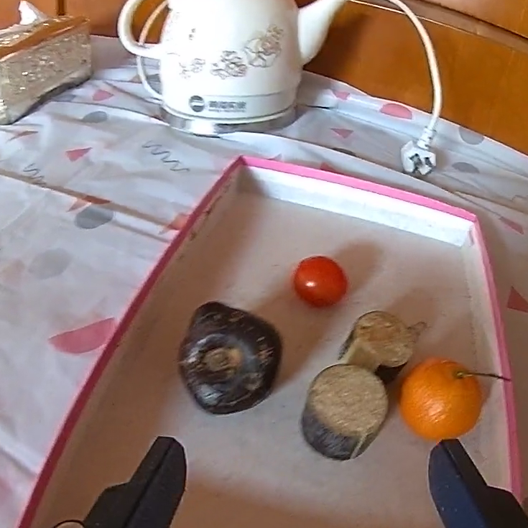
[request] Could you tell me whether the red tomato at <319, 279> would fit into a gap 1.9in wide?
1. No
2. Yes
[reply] 2
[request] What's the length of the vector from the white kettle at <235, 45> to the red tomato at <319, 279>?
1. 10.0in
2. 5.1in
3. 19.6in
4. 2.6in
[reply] 1
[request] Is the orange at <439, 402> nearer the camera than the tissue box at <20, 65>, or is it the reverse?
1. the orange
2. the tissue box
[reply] 1
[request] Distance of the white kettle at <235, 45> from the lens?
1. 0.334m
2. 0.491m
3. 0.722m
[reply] 1
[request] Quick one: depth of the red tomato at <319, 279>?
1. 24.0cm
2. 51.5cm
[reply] 1
